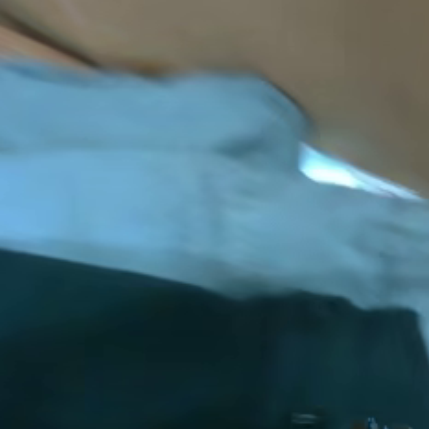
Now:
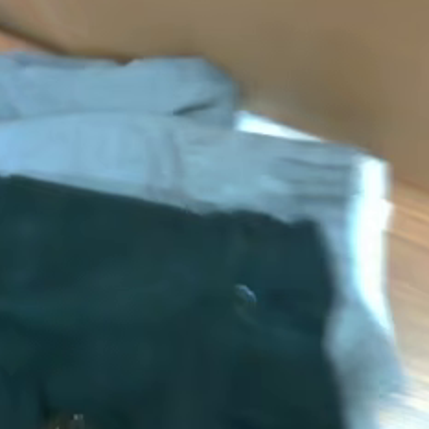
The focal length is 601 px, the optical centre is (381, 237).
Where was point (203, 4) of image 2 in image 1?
[271, 2]
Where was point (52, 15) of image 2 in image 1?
[80, 17]
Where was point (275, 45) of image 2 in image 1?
[366, 63]
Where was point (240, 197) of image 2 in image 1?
[303, 282]
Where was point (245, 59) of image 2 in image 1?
[322, 83]
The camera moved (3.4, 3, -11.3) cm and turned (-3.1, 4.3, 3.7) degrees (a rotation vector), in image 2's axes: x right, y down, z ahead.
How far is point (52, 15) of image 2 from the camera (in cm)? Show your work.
Same point in image 1: (80, 17)
Lens distortion: small
Without the rotation = (80, 17) rotated by (3.1, -4.3, -3.7) degrees = (-2, -8)
Parallax in x = -2 - 52 = -54 px
Pixels from centre = -2 - 381 = -383 px
Depth = (focal length * move right - pixels from centre * move ahead) / parallax = (601 * 3.4 - (-383) * (-11.3)) / (-54) = (2043.4 - 4327.9) / (-54) = -2284.5 / (-54) = 42.3 cm
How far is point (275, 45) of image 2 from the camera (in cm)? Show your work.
Same point in image 1: (366, 63)
Lens distortion: small
Without the rotation = (366, 63) rotated by (3.1, -4.3, -3.7) degrees = (308, 29)
Parallax in x = 308 - 275 = 33 px
Pixels from centre = 308 - 381 = -73 px
Depth = (focal length * move right - pixels from centre * move ahead) / parallax = (601 * 3.4 - (-73) * (-11.3)) / 33 = (2043.4 - 824.9) / 33 = 1218.5 / 33 = 36.9 cm
